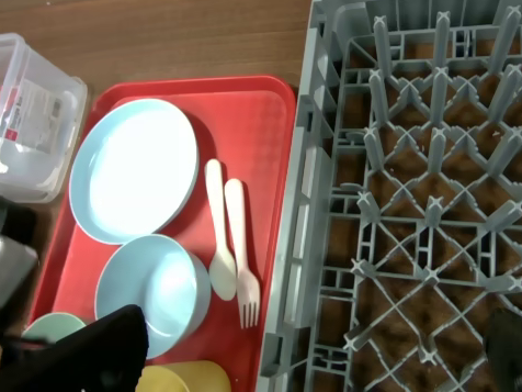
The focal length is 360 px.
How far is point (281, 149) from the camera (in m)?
0.40
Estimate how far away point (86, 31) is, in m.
0.55
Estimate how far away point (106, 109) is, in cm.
48.5
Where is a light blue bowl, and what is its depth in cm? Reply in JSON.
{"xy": [149, 293], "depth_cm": 39.2}
